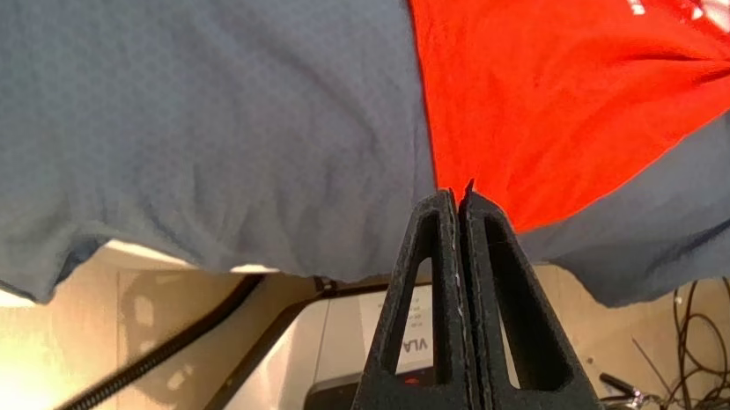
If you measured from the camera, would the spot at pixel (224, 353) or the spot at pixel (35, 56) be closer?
the spot at pixel (35, 56)
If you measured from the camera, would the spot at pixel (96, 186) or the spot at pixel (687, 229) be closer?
the spot at pixel (96, 186)
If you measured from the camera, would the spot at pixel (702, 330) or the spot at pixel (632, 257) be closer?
the spot at pixel (632, 257)
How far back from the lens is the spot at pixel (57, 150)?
approx. 309 millimeters
